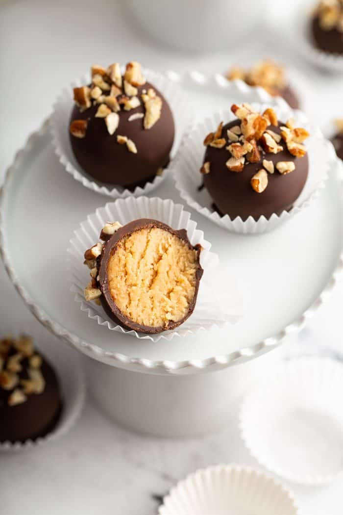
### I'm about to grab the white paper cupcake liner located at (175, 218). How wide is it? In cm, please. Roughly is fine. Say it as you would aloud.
six centimetres

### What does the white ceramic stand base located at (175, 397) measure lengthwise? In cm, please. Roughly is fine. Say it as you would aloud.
six centimetres

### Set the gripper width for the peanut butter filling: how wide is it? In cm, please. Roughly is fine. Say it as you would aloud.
three centimetres

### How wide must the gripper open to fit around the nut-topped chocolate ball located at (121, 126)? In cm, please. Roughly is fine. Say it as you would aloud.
three centimetres

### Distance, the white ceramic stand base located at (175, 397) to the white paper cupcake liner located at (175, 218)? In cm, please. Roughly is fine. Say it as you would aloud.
seven centimetres

